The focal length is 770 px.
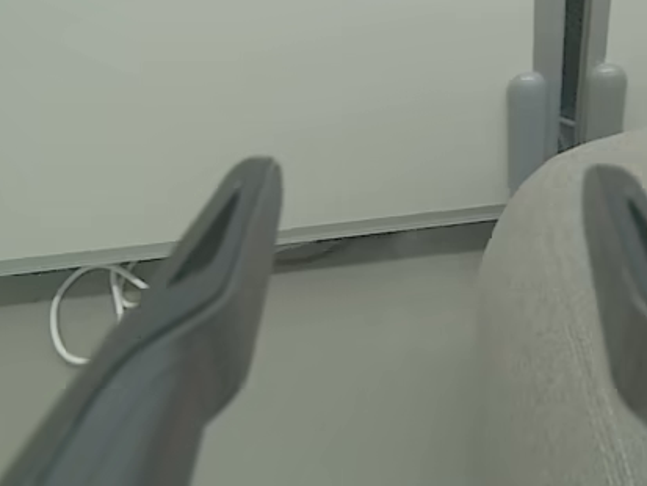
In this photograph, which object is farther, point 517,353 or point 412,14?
point 412,14

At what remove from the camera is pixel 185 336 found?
0.255 feet

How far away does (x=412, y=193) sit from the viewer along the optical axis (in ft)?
2.706

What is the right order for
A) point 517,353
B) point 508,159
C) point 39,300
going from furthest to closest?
point 39,300
point 508,159
point 517,353

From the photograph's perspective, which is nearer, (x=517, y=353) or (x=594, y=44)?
(x=517, y=353)

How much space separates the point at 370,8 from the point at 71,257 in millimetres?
430

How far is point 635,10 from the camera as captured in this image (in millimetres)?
682

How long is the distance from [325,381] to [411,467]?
132 millimetres

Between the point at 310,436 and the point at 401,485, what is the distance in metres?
0.100

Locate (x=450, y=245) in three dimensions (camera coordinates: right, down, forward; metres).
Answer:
(0.152, 0.002, 0.916)

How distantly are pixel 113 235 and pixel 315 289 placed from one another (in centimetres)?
22.4

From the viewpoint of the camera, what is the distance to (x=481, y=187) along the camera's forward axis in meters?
0.821

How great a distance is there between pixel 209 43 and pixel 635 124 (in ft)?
1.452

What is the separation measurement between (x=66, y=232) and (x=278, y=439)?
1.038 ft

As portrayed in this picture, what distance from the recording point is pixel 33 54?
0.719 m

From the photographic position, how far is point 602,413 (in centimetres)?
31.5

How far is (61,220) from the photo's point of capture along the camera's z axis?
844 mm

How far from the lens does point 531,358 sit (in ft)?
1.224

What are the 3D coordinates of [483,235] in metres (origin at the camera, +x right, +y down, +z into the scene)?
(0.193, -0.009, 0.919)

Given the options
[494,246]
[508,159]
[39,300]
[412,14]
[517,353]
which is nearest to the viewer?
[517,353]

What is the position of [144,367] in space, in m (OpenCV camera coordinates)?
(-0.016, 0.011, 0.074)

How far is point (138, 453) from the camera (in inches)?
2.66
